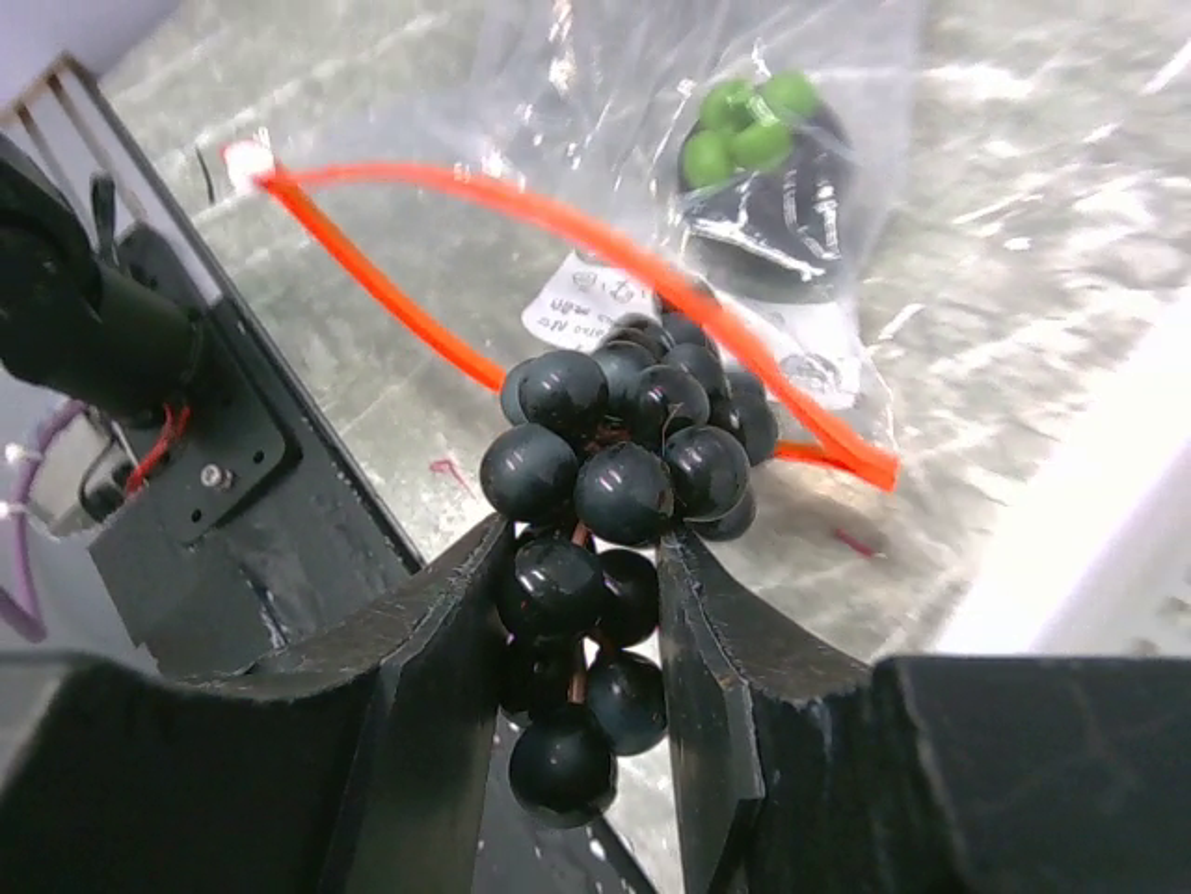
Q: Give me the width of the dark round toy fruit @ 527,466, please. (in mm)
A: around 18 millimetres
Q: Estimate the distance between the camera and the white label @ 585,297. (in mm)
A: around 322 millimetres
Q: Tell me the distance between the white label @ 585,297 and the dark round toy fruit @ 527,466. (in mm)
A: around 198 millimetres
